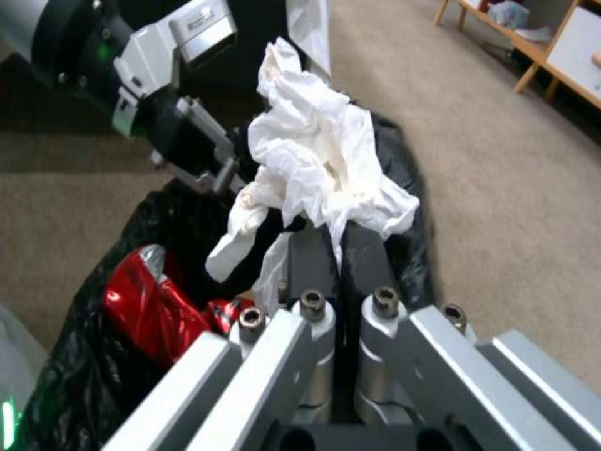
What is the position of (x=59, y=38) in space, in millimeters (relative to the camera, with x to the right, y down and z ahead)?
(-145, -85, 182)

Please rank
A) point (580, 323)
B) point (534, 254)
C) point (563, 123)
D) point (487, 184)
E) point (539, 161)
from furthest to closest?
point (563, 123)
point (539, 161)
point (487, 184)
point (534, 254)
point (580, 323)

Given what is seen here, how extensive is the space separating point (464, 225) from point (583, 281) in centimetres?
31.5

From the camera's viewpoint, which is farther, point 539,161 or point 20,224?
point 539,161

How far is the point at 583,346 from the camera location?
0.675 m

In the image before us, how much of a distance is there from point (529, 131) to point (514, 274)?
80.1cm

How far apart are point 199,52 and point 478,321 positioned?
686mm

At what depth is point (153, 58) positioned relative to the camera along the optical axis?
0.203 meters

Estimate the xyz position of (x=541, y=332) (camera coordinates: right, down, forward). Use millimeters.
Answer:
(539, 179, 674)

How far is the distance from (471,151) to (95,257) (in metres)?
1.171

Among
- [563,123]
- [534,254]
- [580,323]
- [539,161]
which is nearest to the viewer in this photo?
[580,323]

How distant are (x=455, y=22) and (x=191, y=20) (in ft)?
8.174

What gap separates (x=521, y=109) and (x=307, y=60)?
4.259 ft

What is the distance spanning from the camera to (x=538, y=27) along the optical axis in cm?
161.3

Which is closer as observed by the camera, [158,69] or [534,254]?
[158,69]

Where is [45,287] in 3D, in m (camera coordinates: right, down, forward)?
(-0.445, 0.081, 0.529)

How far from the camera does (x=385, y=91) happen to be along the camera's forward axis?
1265mm

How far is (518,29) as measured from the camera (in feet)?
5.207

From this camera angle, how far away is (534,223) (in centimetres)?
91.4

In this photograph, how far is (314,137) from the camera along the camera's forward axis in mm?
147

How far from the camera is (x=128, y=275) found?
20.3 centimetres

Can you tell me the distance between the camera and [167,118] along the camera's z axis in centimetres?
20.2

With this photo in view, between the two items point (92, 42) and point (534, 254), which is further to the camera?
point (534, 254)
